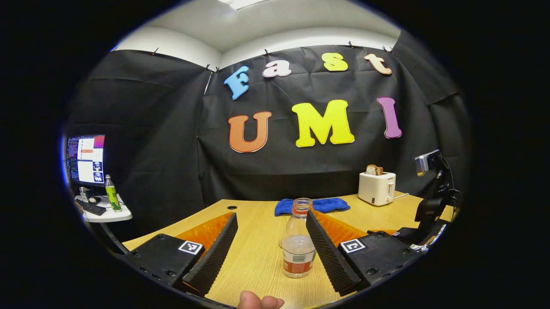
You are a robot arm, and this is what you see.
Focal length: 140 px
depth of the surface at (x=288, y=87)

It's about 743 millimeters away.

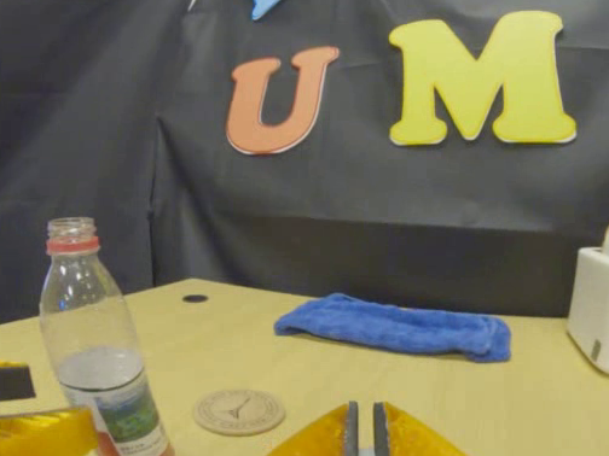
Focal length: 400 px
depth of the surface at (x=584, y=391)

It's about 318 millimeters away.

